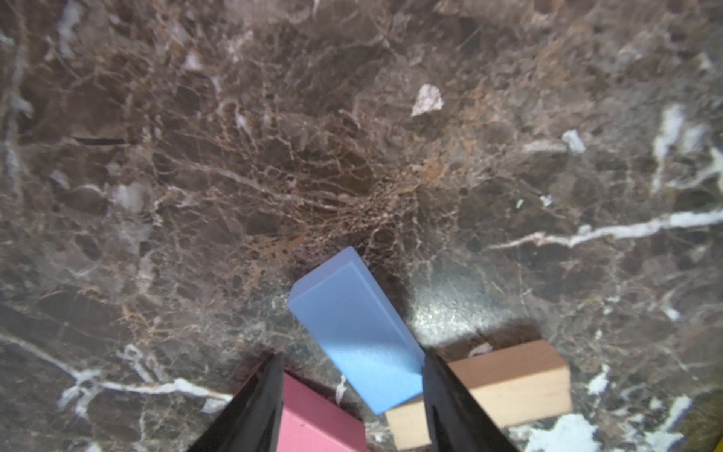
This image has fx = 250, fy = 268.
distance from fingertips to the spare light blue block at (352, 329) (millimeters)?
Estimated at 16 millimeters.
